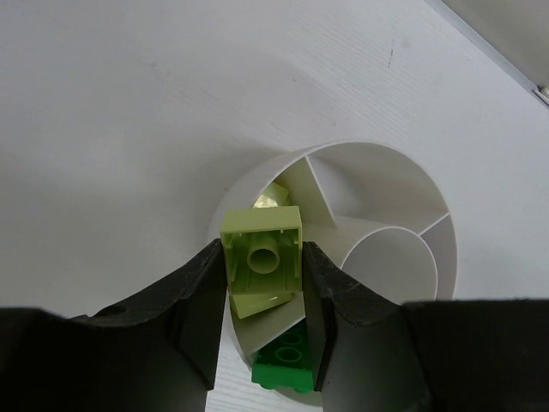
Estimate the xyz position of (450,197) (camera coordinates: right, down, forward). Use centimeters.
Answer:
(17.2, -1.3, 33.0)

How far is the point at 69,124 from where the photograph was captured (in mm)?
207

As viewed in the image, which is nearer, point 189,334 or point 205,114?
point 189,334

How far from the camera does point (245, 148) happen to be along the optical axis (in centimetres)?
25.0

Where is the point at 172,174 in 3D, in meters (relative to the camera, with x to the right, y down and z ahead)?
(-0.072, -0.025, 0.232)

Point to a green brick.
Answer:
[287, 365]

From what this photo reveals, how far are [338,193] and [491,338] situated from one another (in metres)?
0.242

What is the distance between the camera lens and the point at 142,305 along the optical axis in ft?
0.259

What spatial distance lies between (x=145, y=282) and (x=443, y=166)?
28.5cm

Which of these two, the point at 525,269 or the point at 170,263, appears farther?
the point at 525,269

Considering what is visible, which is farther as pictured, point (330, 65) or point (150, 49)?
point (330, 65)

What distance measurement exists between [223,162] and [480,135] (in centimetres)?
26.9

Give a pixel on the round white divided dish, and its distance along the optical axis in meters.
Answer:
[390,163], 0.198 meters

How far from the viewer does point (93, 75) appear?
0.210m

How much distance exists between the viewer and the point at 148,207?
0.228 metres

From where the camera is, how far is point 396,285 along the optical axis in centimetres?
18.5

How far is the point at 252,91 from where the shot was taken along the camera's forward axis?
0.249 metres

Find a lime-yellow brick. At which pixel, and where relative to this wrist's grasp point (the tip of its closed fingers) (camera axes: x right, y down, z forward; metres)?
[261, 245], offset (0.000, -0.002, -0.017)

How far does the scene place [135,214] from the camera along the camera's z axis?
225 millimetres
